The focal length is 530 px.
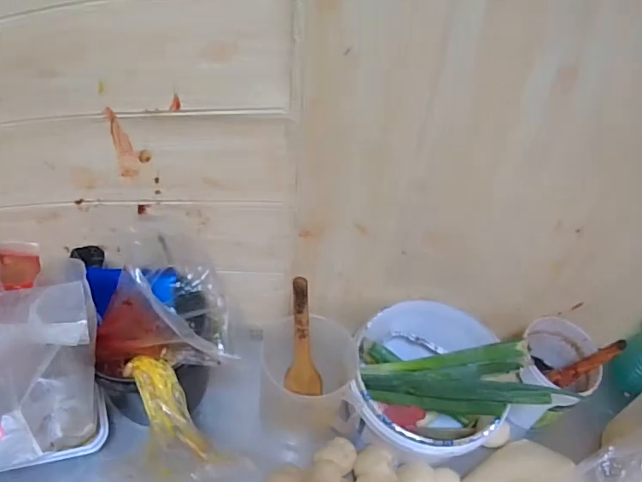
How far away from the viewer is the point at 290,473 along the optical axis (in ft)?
1.917

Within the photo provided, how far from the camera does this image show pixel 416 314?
68.9 centimetres

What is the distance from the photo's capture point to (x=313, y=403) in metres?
0.574

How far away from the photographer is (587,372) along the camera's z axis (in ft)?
2.166

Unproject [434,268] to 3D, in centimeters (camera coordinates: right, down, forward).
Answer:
(14.2, 3.1, 64.8)

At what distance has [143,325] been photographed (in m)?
0.509

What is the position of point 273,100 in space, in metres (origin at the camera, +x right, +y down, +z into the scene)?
(-0.039, -0.129, 0.465)

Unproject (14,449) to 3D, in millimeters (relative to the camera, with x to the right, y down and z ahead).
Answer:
(-310, 203, 435)

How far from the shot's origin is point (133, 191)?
535 millimetres

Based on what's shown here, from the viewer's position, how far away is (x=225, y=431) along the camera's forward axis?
0.662 metres

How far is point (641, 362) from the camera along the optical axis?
712mm

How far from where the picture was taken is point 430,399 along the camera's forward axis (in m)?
0.613
